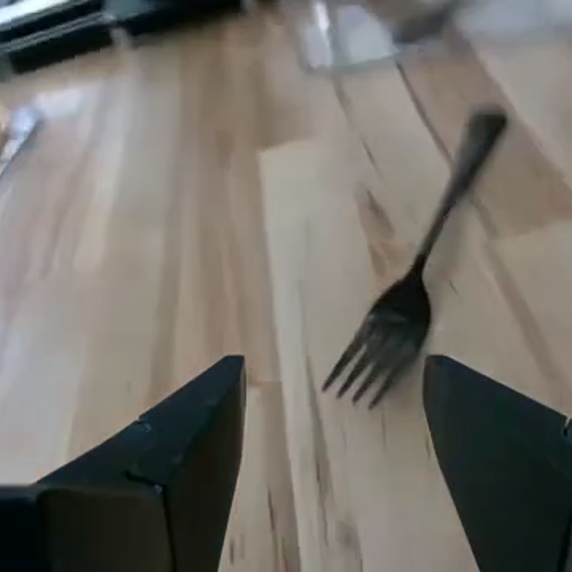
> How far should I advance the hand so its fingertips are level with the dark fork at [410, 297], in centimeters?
That'd be 9.4 centimeters.
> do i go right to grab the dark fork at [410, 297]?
Yes.
